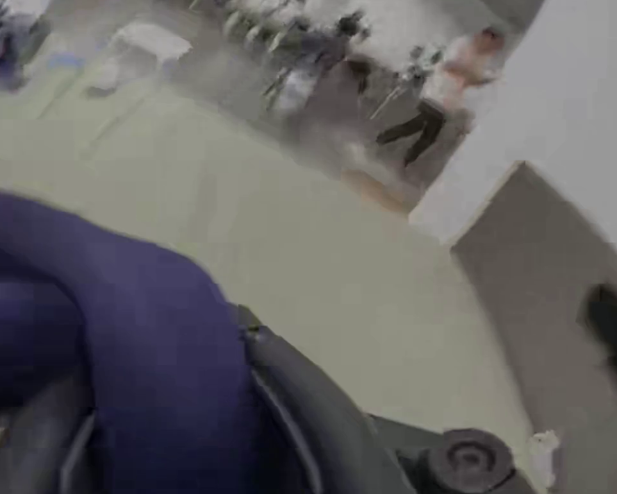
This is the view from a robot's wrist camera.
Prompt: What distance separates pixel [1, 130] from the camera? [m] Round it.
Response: 0.41 meters.

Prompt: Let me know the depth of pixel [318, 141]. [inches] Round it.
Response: I'd say 130 inches.

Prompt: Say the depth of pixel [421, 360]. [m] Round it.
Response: 0.69 meters.

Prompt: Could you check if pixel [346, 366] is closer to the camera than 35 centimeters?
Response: no

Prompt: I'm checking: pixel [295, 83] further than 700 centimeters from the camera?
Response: no

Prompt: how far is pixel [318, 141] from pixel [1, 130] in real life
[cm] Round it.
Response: I get 307 centimeters.

